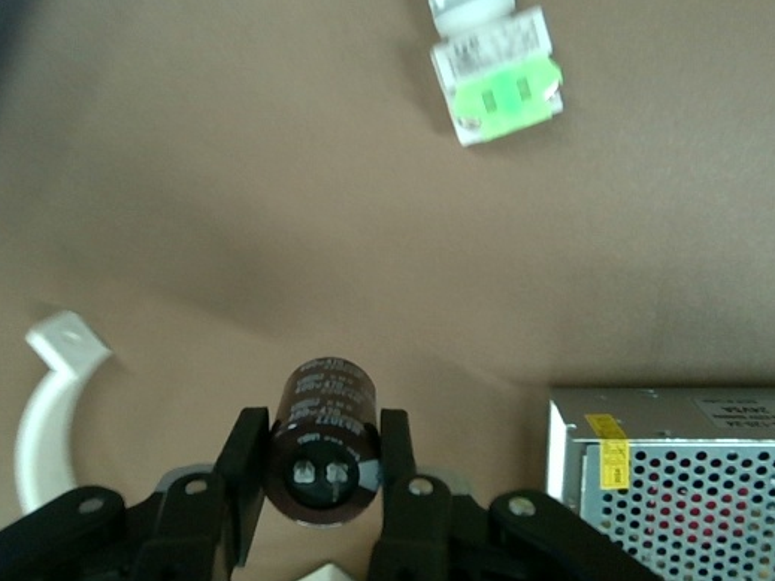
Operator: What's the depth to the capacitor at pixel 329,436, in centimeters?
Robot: 14.2cm
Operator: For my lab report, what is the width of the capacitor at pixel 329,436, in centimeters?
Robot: 2.7cm
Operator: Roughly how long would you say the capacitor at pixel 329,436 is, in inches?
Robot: 1.9in
